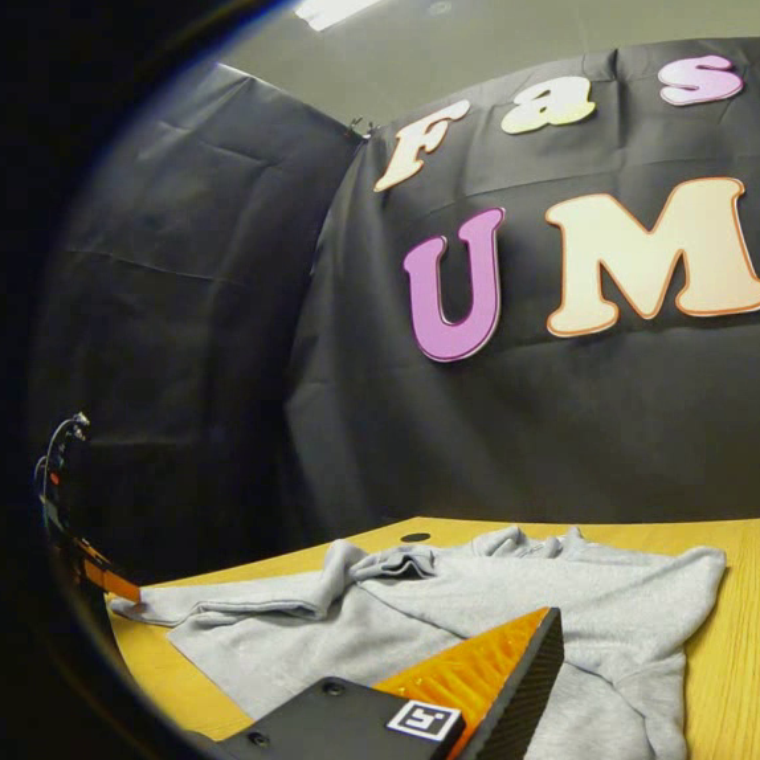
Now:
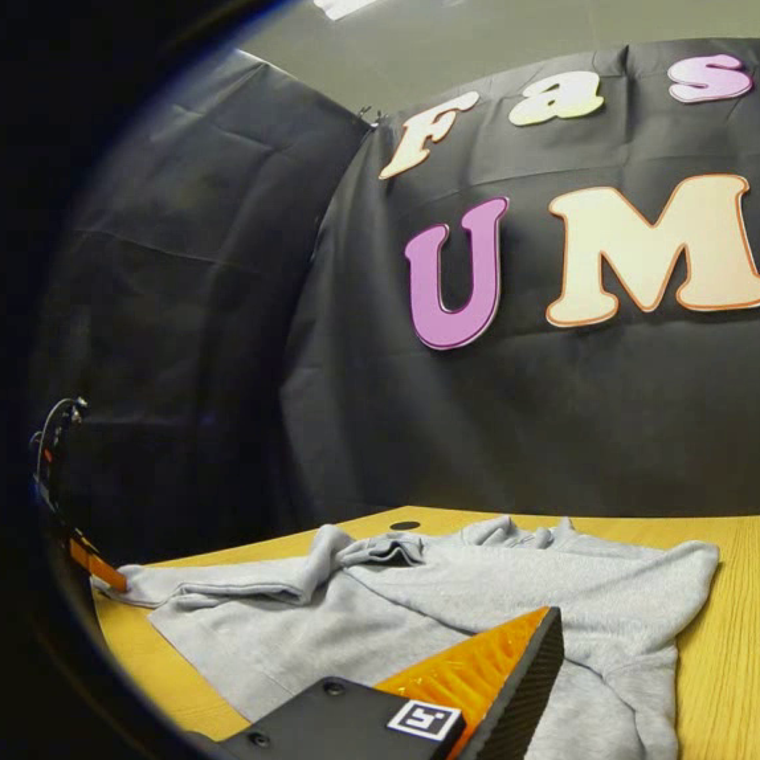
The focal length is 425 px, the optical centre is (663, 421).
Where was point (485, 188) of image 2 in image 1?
[480, 198]
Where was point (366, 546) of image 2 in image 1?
[378, 560]
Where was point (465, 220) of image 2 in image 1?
[462, 231]
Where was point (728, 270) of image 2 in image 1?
[727, 275]
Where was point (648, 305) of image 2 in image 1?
[648, 312]
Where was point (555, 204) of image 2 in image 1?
[551, 213]
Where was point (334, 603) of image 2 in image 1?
[350, 617]
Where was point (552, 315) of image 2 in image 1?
[553, 325]
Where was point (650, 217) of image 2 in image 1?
[647, 223]
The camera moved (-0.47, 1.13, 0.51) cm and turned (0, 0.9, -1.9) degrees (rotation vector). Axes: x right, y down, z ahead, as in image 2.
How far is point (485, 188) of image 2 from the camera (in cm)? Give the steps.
Same point in image 1: (480, 198)
Lens distortion: too large to triangulate
Depth by eye: about 73.1 cm
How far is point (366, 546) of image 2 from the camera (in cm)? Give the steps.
Same point in image 1: (378, 560)
Lens distortion: too large to triangulate
Depth by eye: about 43.8 cm
